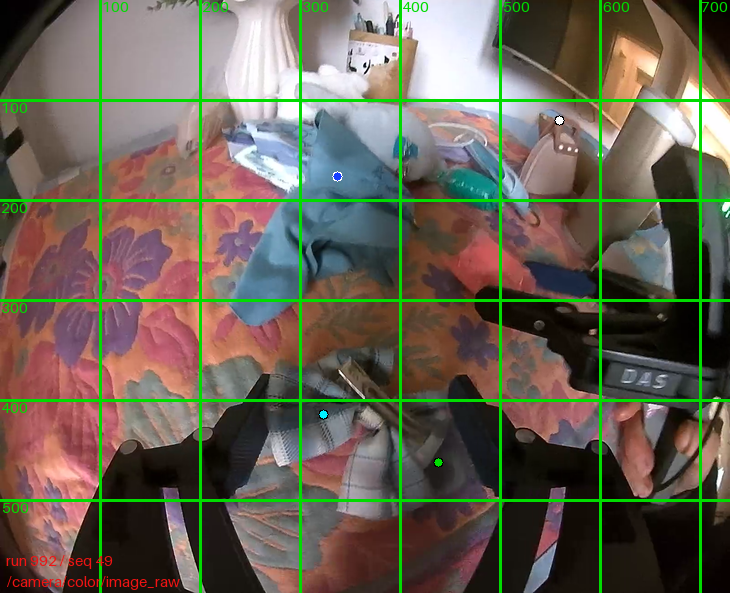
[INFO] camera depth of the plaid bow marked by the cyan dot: 10 cm
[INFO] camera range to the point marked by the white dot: 18 cm
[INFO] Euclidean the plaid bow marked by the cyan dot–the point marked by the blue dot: 12 cm
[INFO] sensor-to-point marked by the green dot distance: 11 cm
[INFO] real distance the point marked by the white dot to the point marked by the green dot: 31 cm
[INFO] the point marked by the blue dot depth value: 15 cm
